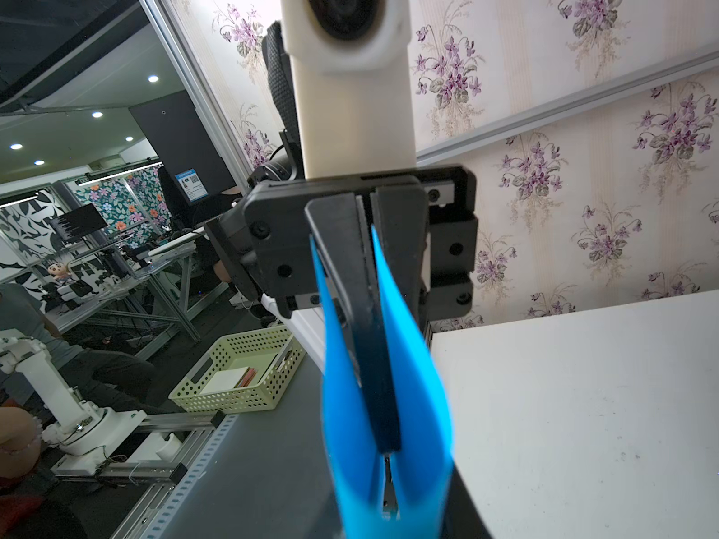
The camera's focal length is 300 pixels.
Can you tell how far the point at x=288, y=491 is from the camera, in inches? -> 21.4 in, roughly.
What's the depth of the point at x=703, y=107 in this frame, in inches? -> Around 17.3 in.
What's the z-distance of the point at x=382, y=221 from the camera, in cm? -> It's about 10.2 cm away.
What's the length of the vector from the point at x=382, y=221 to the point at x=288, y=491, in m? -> 0.593 m
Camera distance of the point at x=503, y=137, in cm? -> It's 51.8 cm away.
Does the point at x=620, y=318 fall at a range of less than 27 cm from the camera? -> no
